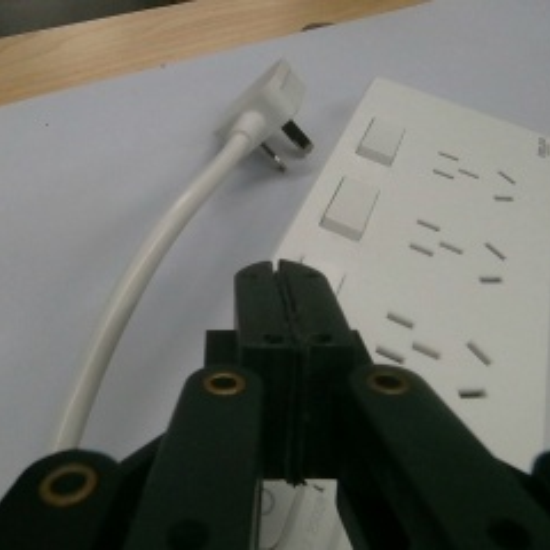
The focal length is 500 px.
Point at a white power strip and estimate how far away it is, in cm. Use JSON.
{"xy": [422, 228], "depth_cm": 16.9}
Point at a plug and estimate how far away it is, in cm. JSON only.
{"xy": [262, 108], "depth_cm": 18.9}
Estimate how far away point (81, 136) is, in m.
0.215
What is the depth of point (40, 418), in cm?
13.9
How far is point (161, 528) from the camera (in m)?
0.048
